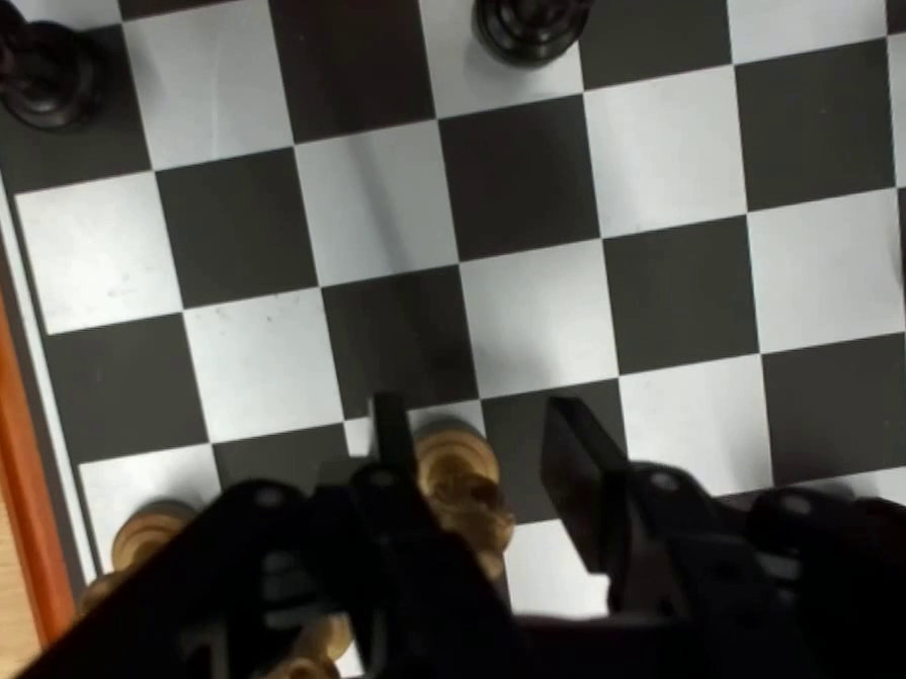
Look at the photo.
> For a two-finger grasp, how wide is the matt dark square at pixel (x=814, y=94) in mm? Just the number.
39
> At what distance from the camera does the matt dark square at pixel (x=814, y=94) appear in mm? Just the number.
199
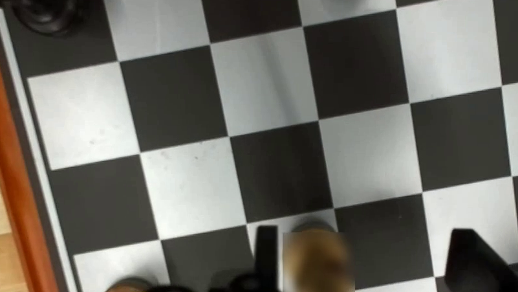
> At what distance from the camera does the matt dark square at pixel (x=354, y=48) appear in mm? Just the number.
201
